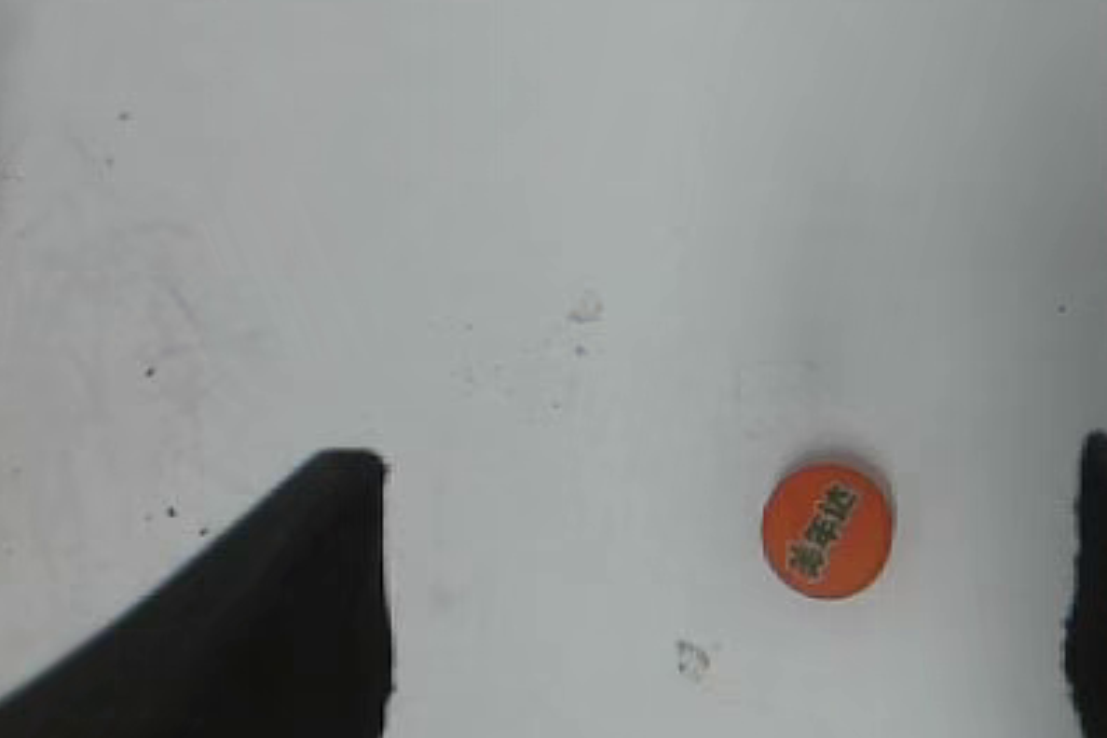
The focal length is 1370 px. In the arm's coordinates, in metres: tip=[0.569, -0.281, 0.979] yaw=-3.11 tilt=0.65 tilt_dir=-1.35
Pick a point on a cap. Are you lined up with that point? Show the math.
Cap: pixel (823, 524)
Where the gripper would land if lowered straight down: (839, 551)
Error right in the picture ≈ -0.004 m
Error up in the picture ≈ 0.006 m
Picture right, in the arm's axes = (cos(yaw), sin(yaw)) = (cos(-3.11), sin(-3.11)) = (-1.000, -0.032)
Picture up, in the arm's axes = (-sin(yaw), cos(yaw)) = (0.032, -1.000)
Move = error right * picture right + error up * picture up = -0.004 * (-1.000, -0.032) + 0.006 * (0.032, -1.000) = (0.004, -0.006) m
Goal = tip + move = (0.569, -0.281) + (0.004, -0.006) = (0.573, -0.287) m
Distance to move = sqrt(0.004^2 + (-0.006)^2) = 0.007 m
Lined up (within 0.02 m)? 0.007 < 0.02, so yes
